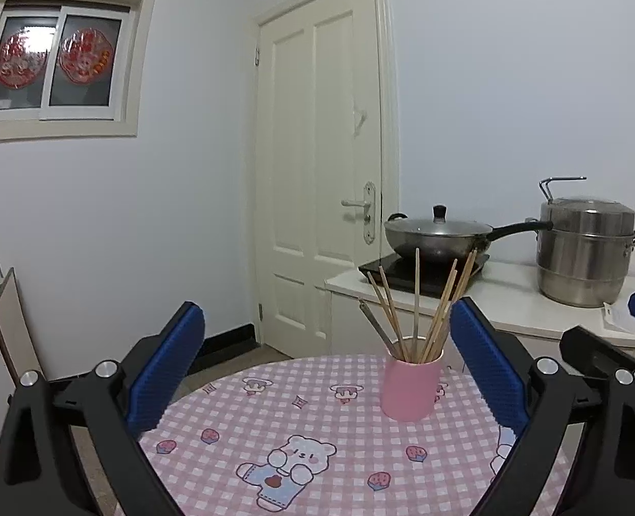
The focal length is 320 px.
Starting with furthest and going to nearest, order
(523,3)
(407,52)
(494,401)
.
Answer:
(407,52) → (523,3) → (494,401)

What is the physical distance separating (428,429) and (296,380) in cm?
24.3

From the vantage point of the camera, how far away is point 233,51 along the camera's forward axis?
1567mm

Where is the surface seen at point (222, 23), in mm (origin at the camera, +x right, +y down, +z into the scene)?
(-598, -1384, 1460)

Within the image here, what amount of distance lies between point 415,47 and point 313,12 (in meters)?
0.657

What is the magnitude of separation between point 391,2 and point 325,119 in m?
0.628

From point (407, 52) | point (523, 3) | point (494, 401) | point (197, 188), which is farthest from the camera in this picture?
point (197, 188)

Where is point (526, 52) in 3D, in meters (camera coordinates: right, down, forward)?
(0.709, -0.662, 0.716)

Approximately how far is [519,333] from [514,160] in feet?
2.057

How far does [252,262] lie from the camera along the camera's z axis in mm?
1919

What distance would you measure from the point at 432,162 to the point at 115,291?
157.1 cm

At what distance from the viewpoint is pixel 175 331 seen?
0.320ft

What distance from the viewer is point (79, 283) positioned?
1.211 metres

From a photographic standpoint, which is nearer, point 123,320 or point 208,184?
point 123,320

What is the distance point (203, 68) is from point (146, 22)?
0.449 m

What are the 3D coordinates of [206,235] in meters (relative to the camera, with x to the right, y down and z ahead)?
(-0.626, -0.114, 1.711)

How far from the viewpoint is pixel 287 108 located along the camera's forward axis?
150.5 centimetres

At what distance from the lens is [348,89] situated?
1233mm

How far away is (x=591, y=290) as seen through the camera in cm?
51.3

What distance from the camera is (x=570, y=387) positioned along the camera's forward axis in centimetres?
5.9

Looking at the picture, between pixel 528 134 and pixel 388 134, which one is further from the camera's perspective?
pixel 388 134

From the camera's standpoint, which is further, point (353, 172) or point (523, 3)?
point (353, 172)

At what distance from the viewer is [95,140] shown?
1.153 metres
